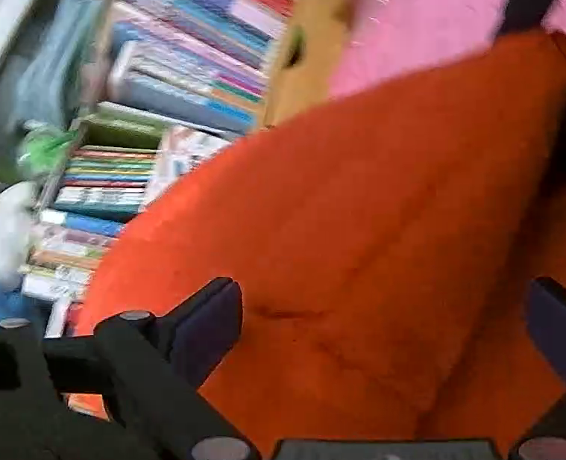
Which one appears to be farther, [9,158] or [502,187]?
[9,158]

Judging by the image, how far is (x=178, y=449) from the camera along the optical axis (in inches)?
2.65

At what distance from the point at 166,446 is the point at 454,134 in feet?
0.425

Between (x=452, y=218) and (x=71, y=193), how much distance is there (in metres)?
0.564

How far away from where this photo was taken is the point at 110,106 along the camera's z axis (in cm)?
64.8

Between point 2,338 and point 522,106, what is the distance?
0.154m

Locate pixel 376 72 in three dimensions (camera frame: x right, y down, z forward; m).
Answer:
(0.093, -0.158, 0.543)

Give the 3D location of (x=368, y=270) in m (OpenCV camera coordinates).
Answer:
(0.023, 0.011, 0.153)

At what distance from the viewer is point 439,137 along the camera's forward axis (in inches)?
6.49

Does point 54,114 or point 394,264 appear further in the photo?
point 54,114

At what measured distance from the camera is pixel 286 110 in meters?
0.646

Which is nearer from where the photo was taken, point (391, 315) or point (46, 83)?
point (391, 315)

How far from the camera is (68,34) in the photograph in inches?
27.22

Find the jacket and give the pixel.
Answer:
(359, 209)

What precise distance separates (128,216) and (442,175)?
0.535 metres

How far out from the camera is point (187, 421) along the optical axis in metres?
0.073

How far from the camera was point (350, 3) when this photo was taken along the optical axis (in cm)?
69.9

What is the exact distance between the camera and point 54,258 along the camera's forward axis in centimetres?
60.2
